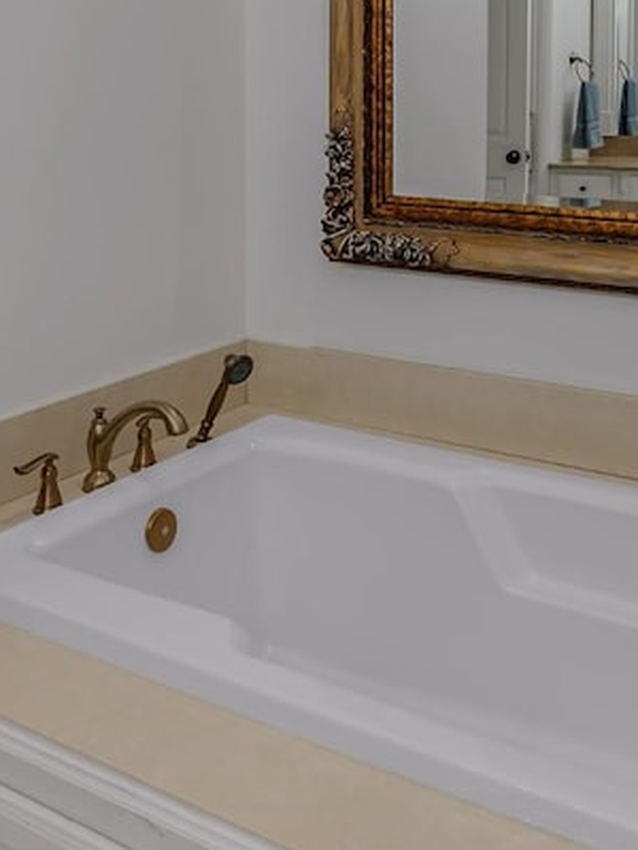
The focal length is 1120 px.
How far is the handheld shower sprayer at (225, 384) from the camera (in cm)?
210.2
